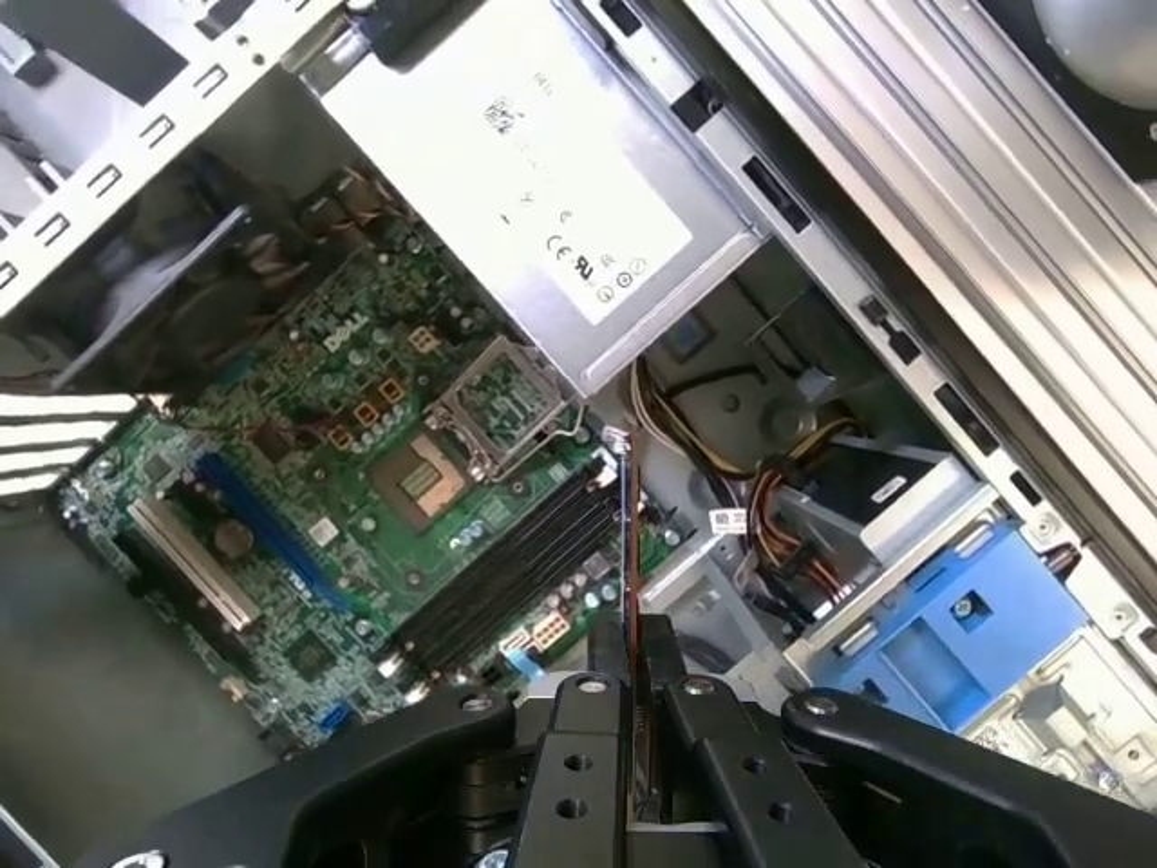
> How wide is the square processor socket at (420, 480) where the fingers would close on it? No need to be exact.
41 millimetres
